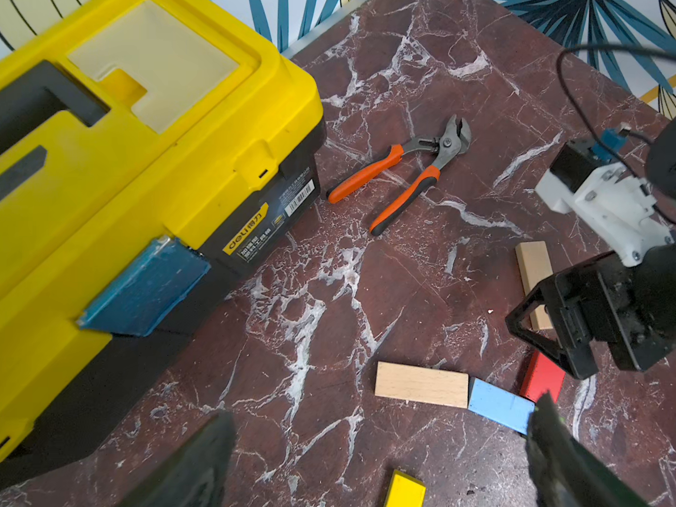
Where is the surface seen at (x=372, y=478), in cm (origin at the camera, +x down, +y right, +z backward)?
(19.6, 3.4, -29.8)

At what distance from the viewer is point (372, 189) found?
0.384 metres

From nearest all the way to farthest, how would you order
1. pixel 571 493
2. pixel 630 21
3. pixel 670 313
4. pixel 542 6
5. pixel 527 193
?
pixel 571 493 < pixel 670 313 < pixel 527 193 < pixel 630 21 < pixel 542 6

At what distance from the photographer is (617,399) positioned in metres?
0.292

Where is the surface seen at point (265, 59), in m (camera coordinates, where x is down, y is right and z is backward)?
(-0.121, -0.047, -0.216)

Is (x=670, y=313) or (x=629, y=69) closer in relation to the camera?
(x=670, y=313)

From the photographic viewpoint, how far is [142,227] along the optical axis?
8.05 inches

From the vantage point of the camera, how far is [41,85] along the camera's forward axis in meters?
0.228

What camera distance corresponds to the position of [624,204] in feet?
0.639

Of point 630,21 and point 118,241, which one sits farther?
point 630,21

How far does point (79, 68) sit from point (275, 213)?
0.530ft

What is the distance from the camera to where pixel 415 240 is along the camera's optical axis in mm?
360

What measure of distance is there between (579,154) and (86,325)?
1.090 feet

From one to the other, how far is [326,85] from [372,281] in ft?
0.861

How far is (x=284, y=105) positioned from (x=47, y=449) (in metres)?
0.281

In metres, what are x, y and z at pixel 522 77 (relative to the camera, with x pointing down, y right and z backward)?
(-0.236, 0.263, -0.414)

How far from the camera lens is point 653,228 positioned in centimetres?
19.3

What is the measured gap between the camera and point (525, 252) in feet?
1.080

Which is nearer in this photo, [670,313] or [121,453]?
[670,313]

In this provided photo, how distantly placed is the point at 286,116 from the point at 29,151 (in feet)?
0.493

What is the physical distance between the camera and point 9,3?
286mm

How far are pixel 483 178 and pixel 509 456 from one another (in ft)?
0.936

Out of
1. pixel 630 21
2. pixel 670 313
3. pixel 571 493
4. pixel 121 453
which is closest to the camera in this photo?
pixel 571 493
